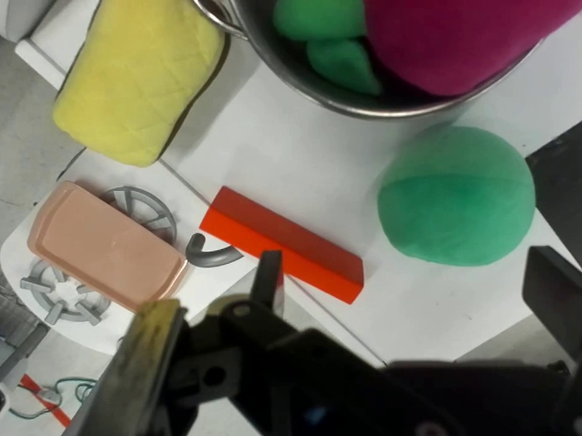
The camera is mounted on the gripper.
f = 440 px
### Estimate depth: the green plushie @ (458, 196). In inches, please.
Approximately 7 inches.

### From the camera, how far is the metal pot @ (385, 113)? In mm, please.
168 millimeters or so.

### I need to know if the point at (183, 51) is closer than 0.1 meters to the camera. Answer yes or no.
No.

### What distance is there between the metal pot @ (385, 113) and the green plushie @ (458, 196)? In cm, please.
Around 4 centimeters, point to point.

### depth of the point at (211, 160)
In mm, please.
Estimated at 242 millimeters.

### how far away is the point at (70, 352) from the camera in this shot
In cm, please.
Around 146 centimeters.

